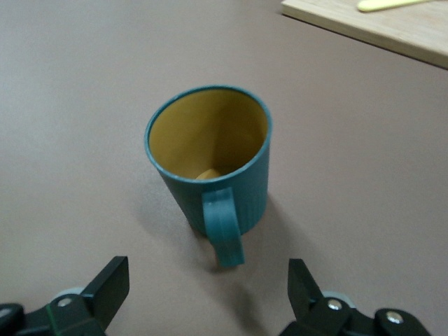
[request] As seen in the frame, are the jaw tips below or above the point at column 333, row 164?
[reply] below
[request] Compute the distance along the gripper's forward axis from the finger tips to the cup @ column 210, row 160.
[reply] 9.7 cm
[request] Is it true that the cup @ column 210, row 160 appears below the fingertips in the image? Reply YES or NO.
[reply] NO
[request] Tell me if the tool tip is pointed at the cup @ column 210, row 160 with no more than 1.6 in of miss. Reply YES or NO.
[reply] NO
